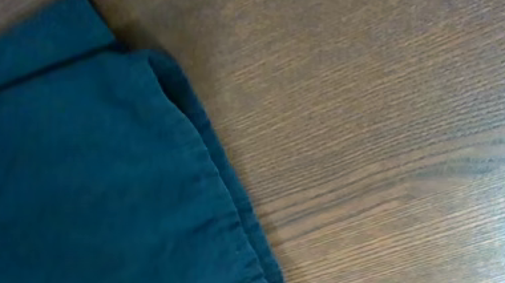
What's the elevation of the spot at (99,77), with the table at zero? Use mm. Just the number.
0
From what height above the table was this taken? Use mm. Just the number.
245
